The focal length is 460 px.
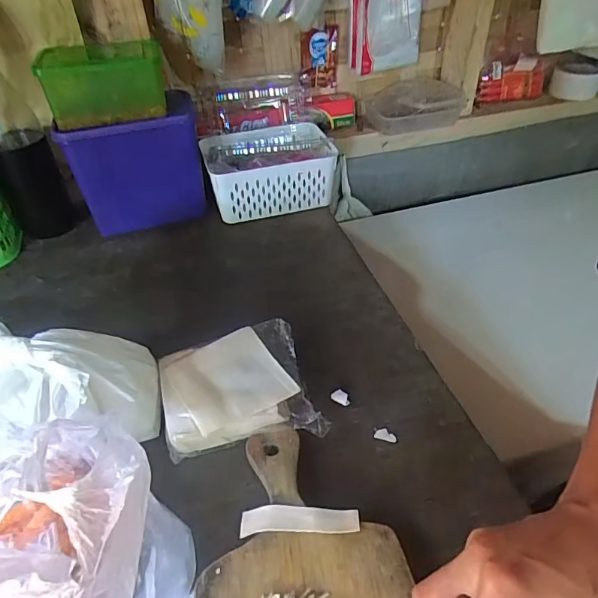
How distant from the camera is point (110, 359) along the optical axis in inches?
16.57

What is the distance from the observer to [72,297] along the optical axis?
623mm

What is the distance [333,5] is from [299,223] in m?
0.379

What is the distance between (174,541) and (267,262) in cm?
39.2

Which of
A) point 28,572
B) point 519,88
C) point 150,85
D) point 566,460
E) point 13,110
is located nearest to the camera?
point 28,572

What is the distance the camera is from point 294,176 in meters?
0.711

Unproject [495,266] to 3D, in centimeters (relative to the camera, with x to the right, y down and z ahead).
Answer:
(42.6, -7.1, 99.2)

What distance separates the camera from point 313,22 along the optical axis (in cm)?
72.5

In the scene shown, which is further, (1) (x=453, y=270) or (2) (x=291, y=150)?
(1) (x=453, y=270)

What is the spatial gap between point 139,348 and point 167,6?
53.2 cm

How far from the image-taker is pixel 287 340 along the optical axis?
1.580 ft

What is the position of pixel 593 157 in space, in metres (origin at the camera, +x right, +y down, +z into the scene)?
(0.660, -0.318, 1.026)

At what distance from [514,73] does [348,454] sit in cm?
86.4

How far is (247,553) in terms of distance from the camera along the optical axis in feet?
1.159

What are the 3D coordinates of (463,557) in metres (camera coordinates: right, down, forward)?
(0.104, 0.163, 0.288)

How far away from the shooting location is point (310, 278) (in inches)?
24.51

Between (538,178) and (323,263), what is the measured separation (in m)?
0.654

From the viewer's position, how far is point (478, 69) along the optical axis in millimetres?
858

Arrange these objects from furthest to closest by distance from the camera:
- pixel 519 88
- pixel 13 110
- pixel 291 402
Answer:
pixel 519 88
pixel 13 110
pixel 291 402

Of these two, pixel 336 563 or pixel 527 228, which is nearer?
pixel 336 563

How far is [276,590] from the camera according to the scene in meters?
0.336

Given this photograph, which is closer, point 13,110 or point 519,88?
point 13,110

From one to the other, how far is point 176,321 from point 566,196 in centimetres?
91.0
